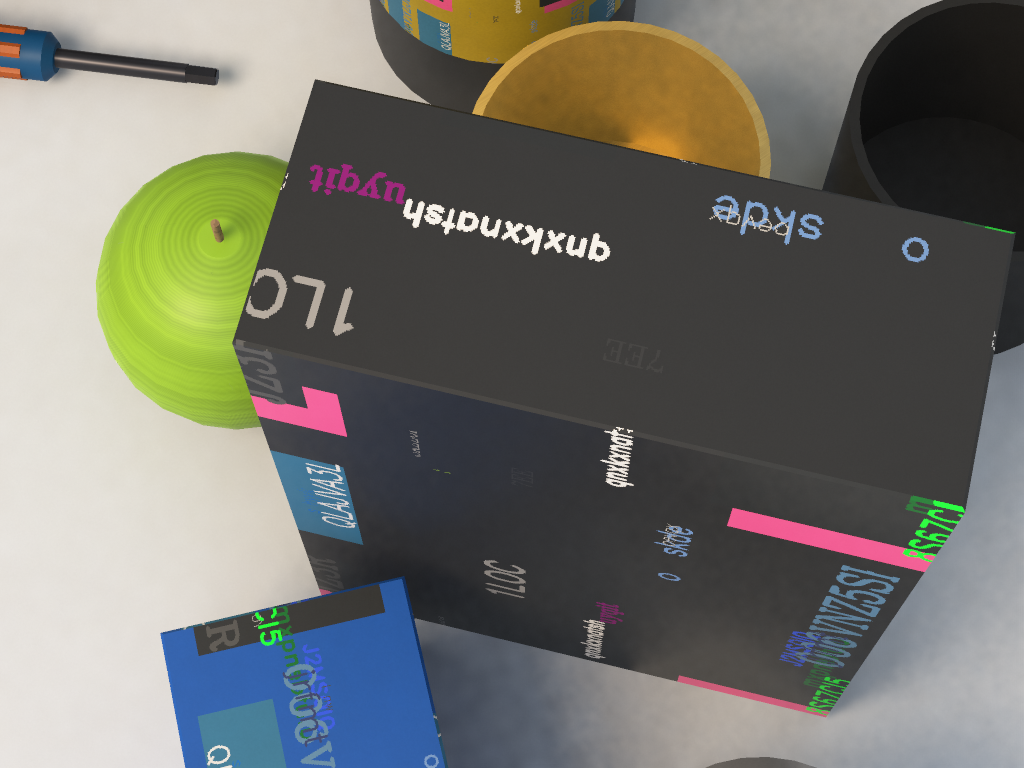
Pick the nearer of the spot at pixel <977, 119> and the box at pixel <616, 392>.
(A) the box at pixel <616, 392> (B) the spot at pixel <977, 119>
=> A
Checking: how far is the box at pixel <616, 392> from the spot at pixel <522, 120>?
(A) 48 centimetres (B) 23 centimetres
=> B
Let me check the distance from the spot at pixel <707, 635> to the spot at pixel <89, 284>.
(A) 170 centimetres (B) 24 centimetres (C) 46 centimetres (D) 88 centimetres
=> B
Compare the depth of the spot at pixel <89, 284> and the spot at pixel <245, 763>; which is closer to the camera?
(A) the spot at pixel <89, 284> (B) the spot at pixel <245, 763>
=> B
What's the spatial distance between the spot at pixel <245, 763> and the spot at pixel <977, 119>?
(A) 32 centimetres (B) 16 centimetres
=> A
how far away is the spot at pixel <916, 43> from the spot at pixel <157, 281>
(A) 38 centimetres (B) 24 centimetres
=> B
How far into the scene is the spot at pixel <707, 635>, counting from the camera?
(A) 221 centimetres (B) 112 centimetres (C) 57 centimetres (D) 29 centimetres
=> C
